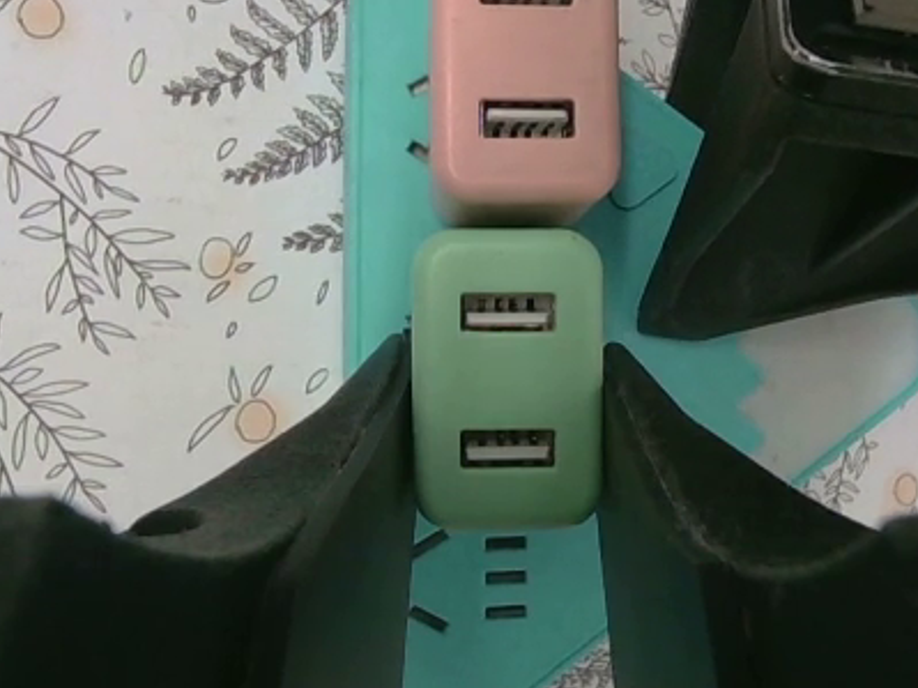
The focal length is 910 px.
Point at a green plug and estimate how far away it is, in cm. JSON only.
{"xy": [509, 320], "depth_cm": 12.0}
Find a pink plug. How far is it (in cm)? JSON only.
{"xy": [521, 67], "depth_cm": 12.0}
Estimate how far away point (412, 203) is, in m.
0.16
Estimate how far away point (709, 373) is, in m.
0.17
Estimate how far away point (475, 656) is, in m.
0.16
